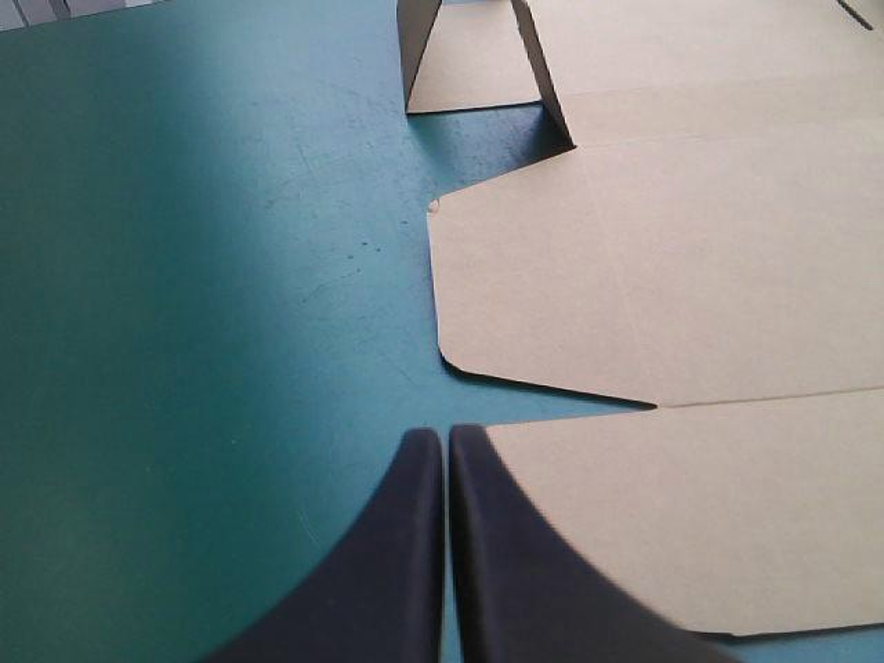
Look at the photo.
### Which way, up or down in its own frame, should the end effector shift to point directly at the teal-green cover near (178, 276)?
You'd move down.

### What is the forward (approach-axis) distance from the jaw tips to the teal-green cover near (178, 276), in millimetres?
Estimated 277 mm.

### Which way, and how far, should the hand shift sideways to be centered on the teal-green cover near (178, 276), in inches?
5.9 in to the left or so.

